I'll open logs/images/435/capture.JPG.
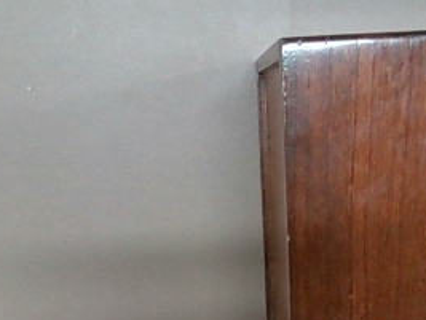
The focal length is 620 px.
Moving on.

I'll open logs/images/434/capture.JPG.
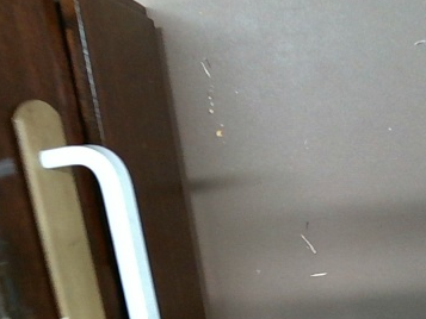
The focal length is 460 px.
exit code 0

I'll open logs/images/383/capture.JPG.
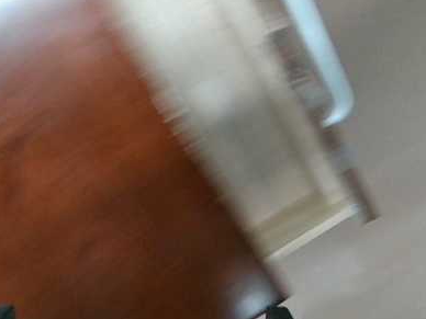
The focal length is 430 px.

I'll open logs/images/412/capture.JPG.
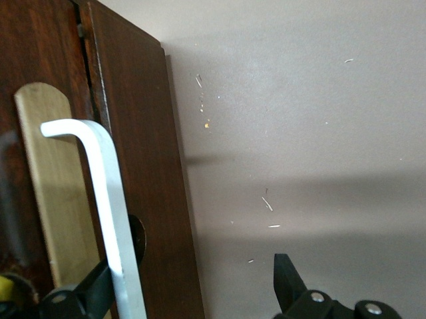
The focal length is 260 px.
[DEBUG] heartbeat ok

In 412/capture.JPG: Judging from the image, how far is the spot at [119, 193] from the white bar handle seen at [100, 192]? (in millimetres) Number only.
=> 9
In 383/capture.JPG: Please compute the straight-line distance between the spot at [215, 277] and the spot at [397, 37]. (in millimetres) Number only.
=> 378
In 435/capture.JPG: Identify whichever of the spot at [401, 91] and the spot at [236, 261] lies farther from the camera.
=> spot at [236, 261]
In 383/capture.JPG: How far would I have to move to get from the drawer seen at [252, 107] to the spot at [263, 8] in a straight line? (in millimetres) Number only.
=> 127
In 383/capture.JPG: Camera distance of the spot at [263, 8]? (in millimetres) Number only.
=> 425
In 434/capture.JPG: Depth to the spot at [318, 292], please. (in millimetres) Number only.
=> 322
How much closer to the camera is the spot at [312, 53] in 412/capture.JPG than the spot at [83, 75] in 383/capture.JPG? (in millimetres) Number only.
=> 35
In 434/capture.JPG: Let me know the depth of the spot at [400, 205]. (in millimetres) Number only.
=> 301
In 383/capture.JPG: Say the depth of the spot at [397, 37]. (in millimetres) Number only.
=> 531
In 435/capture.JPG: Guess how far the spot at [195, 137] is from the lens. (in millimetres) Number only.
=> 563
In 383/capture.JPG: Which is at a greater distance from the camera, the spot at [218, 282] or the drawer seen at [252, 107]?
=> drawer seen at [252, 107]
